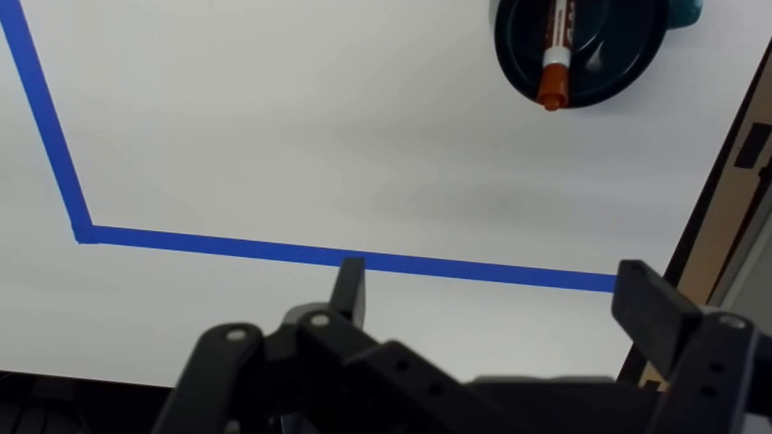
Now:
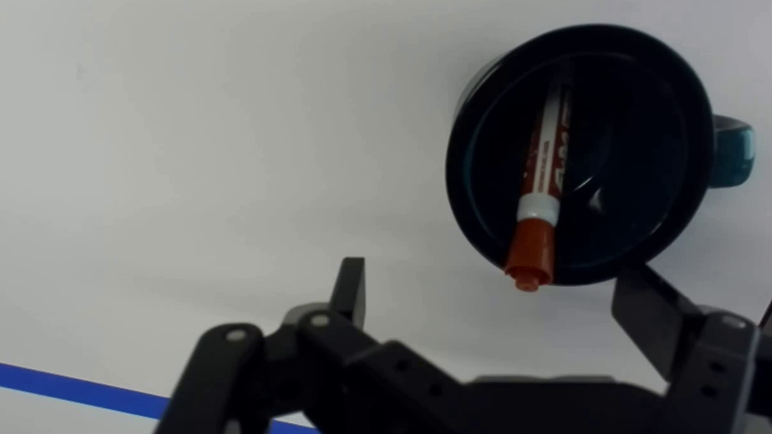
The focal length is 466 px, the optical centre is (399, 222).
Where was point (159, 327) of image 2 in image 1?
[283, 192]
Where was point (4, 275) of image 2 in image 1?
[168, 166]
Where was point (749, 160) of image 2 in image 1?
[698, 7]
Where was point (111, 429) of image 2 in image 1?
[254, 273]
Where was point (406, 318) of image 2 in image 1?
[463, 164]
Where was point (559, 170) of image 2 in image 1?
[569, 30]
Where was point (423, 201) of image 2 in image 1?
[471, 71]
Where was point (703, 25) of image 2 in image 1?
out of view
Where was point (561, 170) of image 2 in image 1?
[571, 29]
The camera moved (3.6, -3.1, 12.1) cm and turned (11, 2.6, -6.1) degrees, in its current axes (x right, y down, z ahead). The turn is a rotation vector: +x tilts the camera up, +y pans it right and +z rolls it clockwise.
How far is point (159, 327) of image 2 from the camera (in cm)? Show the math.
Same point in image 1: (283, 192)
Lens distortion: small
With the camera's turn undone = (283, 192) rotated by (-11, -2.6, 6.1) degrees = (259, 268)
Disparity in x = 259 - 159 = 100 px
Pixels from centre = 259 - 399 = -140 px
Depth = (focal length · move right - pixels from centre · move ahead) / disparity = (466 · 3.6 - (-140) · 12.1) / 100 = (1677.6 - (-1694)) / 100 = 3371.6 / 100 = 33.7 cm
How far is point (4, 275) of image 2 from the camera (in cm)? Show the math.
Same point in image 1: (168, 166)
Lens distortion: small
With the camera's turn undone = (168, 166) rotated by (-11, -2.6, 6.1) degrees = (146, 230)
Disparity in x = 146 - 4 = 142 px
Pixels from centre = 146 - 399 = -253 px
Depth = (focal length · move right - pixels from centre · move ahead) / disparity = (466 · 3.6 - (-253) · 12.1) / 142 = (1677.6 - (-3061.3)) / 142 = 4738.9 / 142 = 33.4 cm
